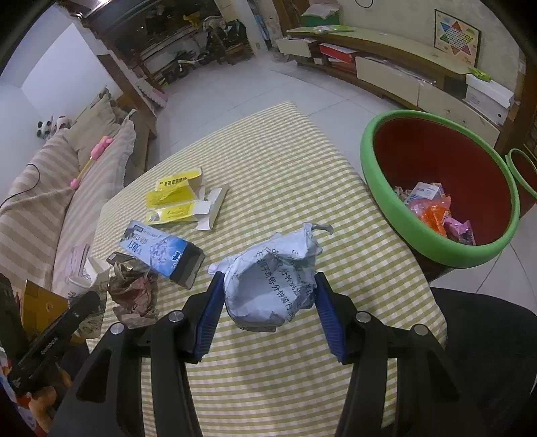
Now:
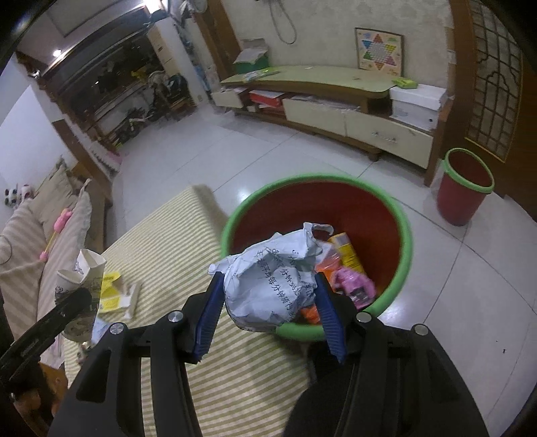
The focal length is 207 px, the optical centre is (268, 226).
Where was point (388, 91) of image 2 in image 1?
[465, 75]
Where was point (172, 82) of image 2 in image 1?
[230, 27]
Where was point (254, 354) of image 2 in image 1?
[401, 278]
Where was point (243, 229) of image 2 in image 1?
[378, 142]
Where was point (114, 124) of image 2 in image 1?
[162, 65]
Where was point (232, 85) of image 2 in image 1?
[299, 35]
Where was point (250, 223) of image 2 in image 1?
[381, 139]
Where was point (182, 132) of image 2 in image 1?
[238, 75]
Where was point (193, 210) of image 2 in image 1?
[302, 119]
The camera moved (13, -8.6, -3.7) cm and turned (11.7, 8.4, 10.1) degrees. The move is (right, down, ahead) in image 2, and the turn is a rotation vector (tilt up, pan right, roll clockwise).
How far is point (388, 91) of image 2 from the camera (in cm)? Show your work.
Match in image 1: (465, 75)
Lens distortion: too large to triangulate
Estimated depth ≈ 66.9 cm
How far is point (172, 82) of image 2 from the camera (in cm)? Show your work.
Match in image 1: (230, 27)
Lens distortion: too large to triangulate
Estimated depth ≈ 216.0 cm
